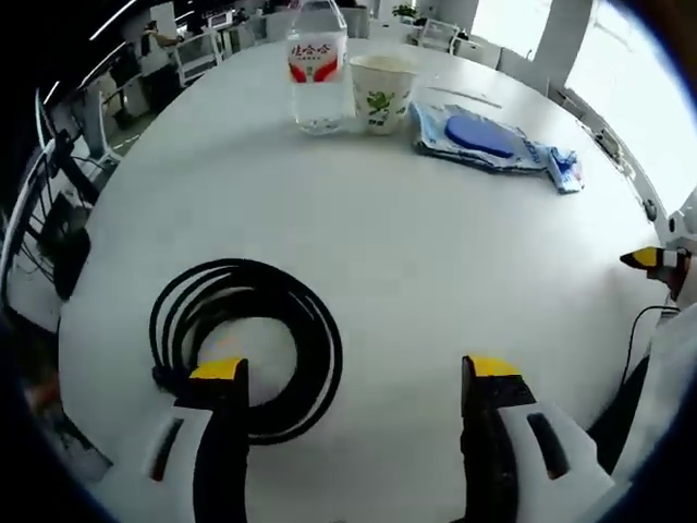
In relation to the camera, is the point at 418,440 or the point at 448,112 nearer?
the point at 418,440

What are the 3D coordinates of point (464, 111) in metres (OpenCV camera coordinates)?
(0.160, -0.215, 0.257)

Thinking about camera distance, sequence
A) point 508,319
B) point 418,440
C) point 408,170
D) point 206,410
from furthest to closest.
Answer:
point 408,170
point 508,319
point 418,440
point 206,410

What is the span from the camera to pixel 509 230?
18.1cm

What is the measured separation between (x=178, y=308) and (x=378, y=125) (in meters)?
0.248

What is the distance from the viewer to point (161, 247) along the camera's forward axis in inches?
5.86

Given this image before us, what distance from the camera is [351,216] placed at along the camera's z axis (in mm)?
173

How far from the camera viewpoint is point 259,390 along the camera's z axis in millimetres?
112

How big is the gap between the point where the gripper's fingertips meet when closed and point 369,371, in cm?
1.9

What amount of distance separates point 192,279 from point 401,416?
171 mm

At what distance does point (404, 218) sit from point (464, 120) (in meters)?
0.201

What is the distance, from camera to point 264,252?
15.4cm

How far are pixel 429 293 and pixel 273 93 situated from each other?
0.360 metres

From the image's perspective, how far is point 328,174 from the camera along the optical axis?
19.2 centimetres

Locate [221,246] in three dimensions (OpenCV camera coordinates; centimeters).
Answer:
(-10.1, -0.9, 15.4)

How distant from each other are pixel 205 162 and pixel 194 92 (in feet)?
1.177

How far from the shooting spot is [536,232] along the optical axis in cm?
18.5

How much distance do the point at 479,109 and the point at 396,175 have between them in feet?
0.972

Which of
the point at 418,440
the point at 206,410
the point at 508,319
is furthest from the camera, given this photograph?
the point at 508,319

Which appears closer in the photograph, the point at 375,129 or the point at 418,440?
the point at 418,440

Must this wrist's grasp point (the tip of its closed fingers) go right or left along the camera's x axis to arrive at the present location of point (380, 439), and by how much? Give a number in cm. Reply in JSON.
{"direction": "right", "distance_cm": 1.8}

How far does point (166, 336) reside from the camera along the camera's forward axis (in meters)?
0.117

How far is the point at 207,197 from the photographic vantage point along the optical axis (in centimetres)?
17.5

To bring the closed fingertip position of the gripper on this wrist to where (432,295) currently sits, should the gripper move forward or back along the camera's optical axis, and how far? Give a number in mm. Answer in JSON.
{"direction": "forward", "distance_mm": 24}

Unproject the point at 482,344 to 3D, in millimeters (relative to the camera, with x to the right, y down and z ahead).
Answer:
(89, 60, 134)

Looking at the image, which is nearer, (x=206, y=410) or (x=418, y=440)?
(x=206, y=410)

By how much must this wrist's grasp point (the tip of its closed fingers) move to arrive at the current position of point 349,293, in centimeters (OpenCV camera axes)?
(-0.1, -2.8, 2.1)
